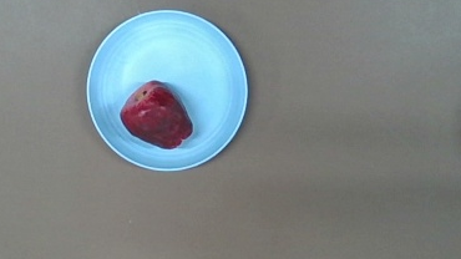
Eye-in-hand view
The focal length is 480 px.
Prompt: After flipping this image so top swaps with bottom, is the dark red apple on the left or right?
Response: left

Prompt: If one were laid flat on top of the other, which could completely hide the other from above, the dark red apple or the blue plate at (x=175, y=47)?
Response: the blue plate

Prompt: Turned upside down by a half turn, would the image show the dark red apple in its left half?
Response: no

Prompt: When sorting by increasing size, is it an error if the blue plate at (x=175, y=47) comes earlier than the dark red apple?
Response: yes

